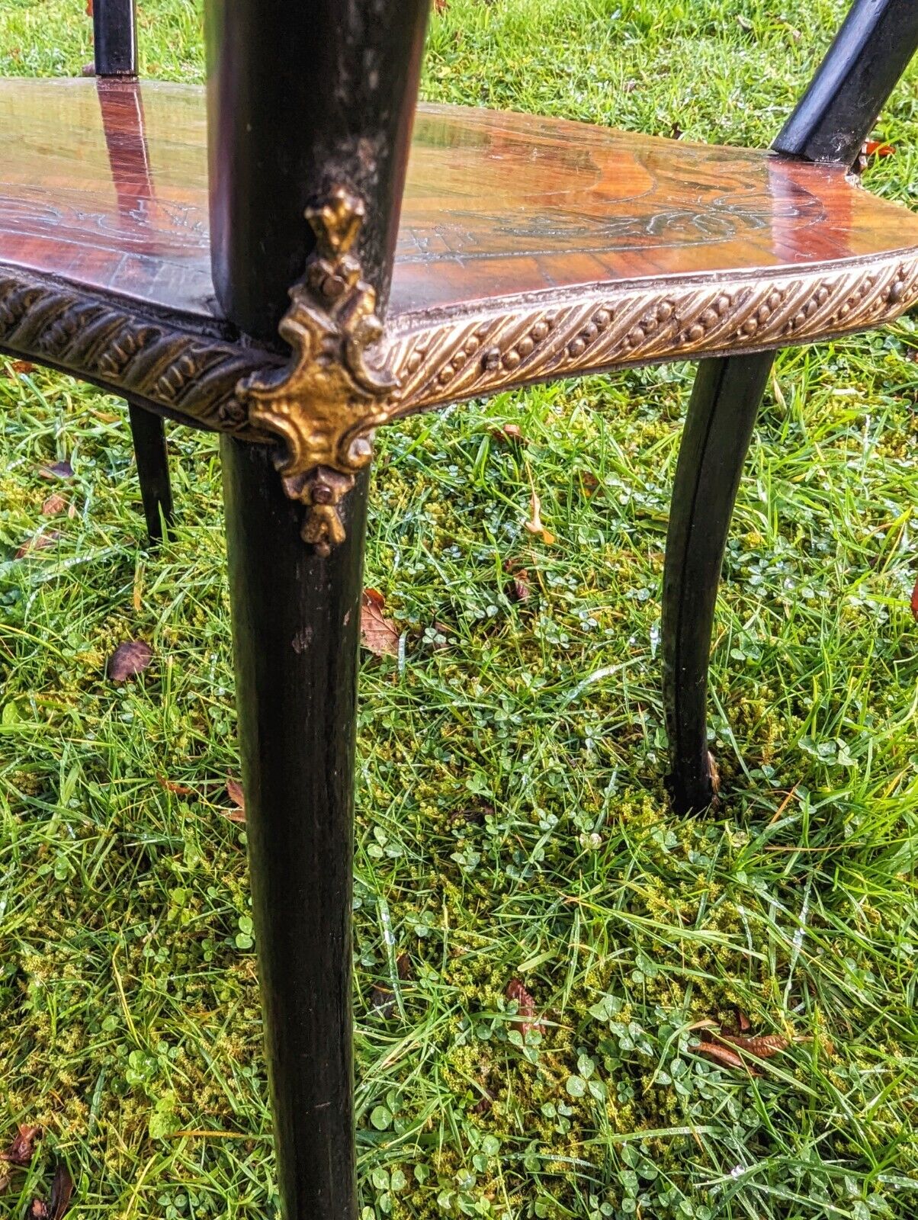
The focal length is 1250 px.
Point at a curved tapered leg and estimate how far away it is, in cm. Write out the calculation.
Pixel: (702, 557)
Edge pixels: (676, 805), (724, 359)
Span in pixels = √((724 − 676)² + (805 − 359)²) = 449 px
True span ≈ 20.5 cm
Depth = focal length × true span / span in pixels = 1250 × 20.5 / 449 = 57.1 cm
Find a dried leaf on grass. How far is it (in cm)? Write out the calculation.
Pixel: (737, 1043)
Edge pixels: (696, 1043), (788, 1046)
Span in pixels = √((788 − 696)² + (1046 − 1043)²) = 92 px
True span ≈ 4.2 cm
Depth = focal length × true span / span in pixels = 1250 × 4.2 / 92 = 57.1 cm
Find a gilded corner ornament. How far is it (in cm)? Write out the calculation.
Pixel: (325, 375)
Edge pixels: (318, 550), (339, 188)
Span in pixels = √((339 − 318)² + (550 − 188)²) = 363 px
True span ≈ 9.1 cm
Depth = focal length × true span / span in pixels = 1250 × 9.1 / 363 = 31.3 cm
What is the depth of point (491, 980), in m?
0.58
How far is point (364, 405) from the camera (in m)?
0.32
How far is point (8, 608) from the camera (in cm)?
73.4
